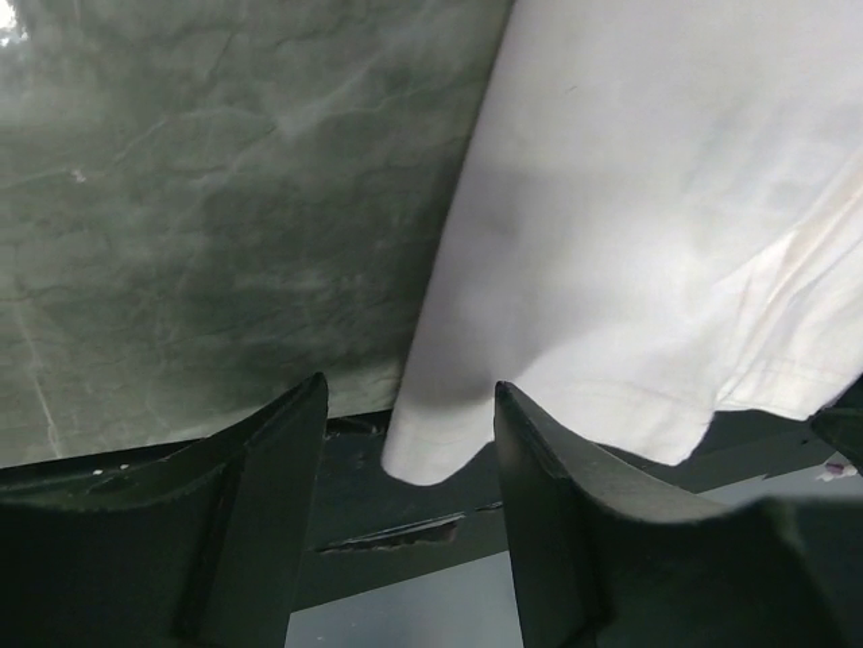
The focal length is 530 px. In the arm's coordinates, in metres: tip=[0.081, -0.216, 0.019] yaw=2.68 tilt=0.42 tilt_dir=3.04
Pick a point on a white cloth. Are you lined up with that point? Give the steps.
White cloth: pixel (649, 263)
Spot straight below the gripper: (394, 360)
Offset right in the picture ≈ 0.081 m
Offset up in the picture ≈ 0.018 m
Picture right, in the arm's axes = (cos(yaw), sin(yaw)) = (cos(2.68), sin(2.68)) = (-0.895, 0.445)
Picture up, in the arm's axes = (-sin(yaw), cos(yaw)) = (-0.445, -0.895)
Move = offset right × picture right + offset up × picture up = 0.081 × (-0.895, 0.445) + 0.018 × (-0.445, -0.895) = (-0.081, 0.020) m
New position = tip + move = (0.081, -0.216) + (-0.081, 0.020) = (0.000, -0.196) m
Distance to move = √((-0.081)² + 0.020²) = 0.083 m
Lined up (within 0.02 m)? 0.083 ≥ 0.02, so no
